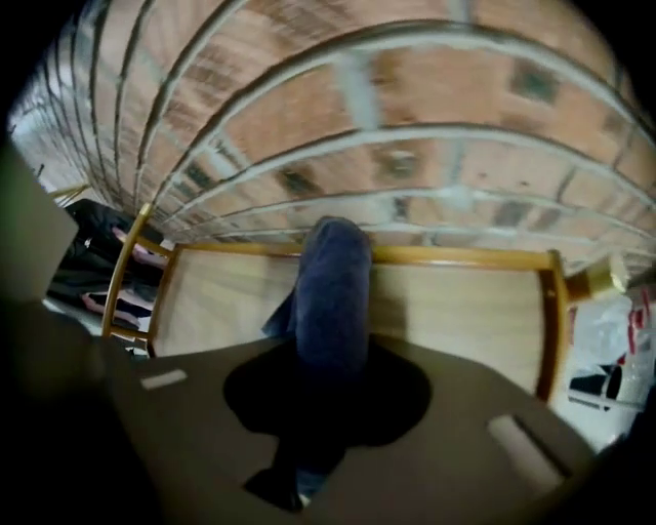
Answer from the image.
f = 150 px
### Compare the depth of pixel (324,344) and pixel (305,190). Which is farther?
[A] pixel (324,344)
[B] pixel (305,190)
B

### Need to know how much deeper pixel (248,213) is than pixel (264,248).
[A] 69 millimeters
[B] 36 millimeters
A

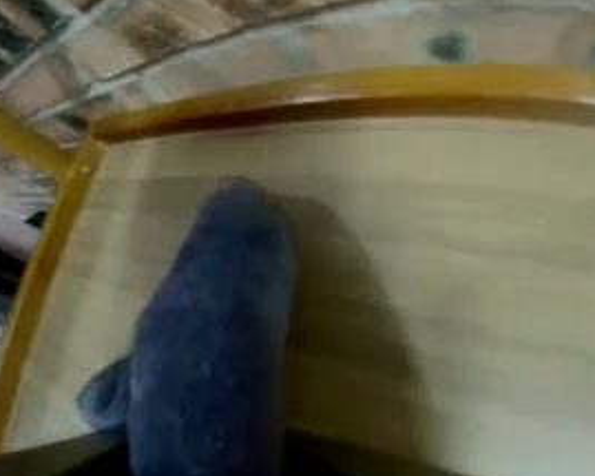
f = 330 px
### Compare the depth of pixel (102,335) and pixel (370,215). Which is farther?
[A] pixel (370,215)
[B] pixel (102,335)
B

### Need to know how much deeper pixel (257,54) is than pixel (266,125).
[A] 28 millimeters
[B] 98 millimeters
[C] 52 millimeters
C

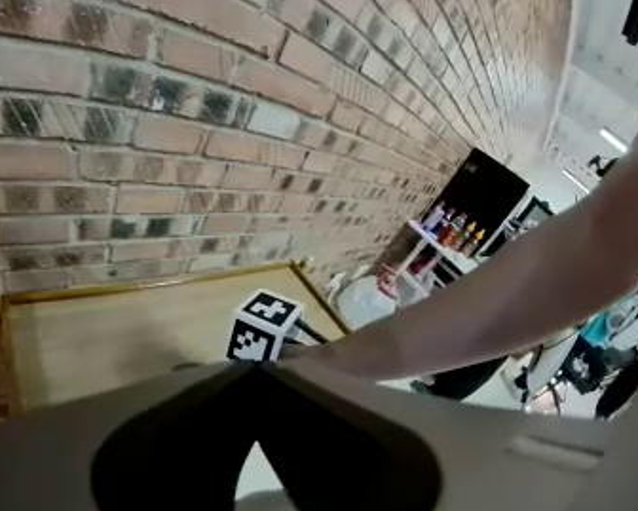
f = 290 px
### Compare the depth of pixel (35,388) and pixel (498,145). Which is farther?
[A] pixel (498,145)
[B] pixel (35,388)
A

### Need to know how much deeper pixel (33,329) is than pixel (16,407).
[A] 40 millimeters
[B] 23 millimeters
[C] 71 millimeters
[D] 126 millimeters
C

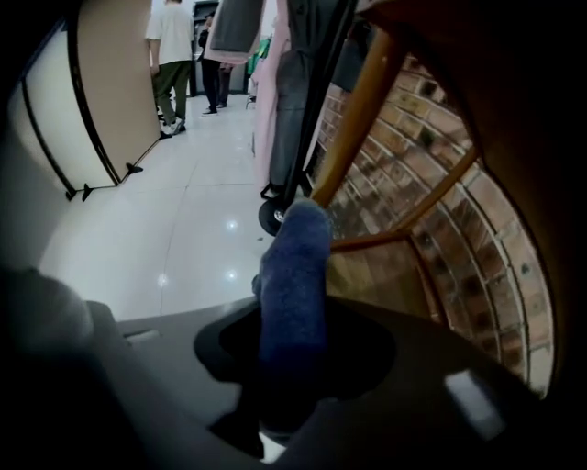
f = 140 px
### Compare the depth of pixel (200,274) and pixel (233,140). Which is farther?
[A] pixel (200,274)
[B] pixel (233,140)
B

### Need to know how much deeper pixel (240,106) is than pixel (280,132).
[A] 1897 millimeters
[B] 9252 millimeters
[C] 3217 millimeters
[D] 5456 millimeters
A

